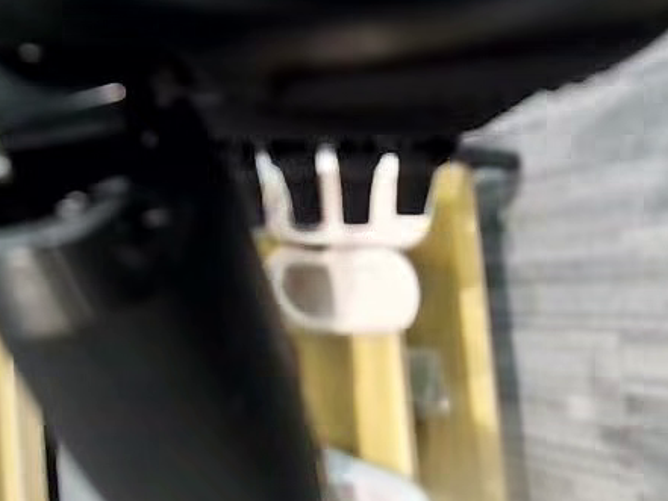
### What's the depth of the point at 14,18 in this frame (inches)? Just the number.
1.7

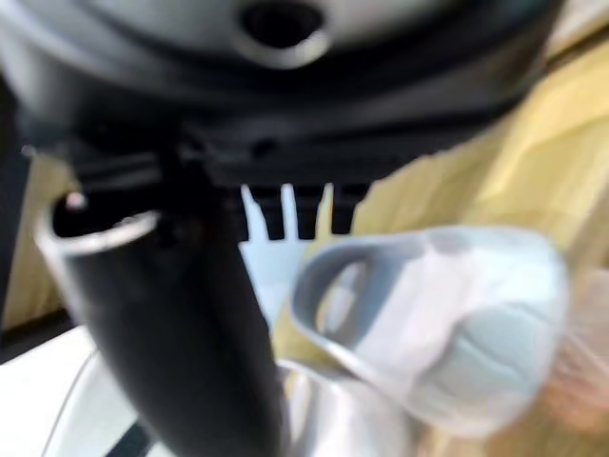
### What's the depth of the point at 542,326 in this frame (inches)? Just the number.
3.0

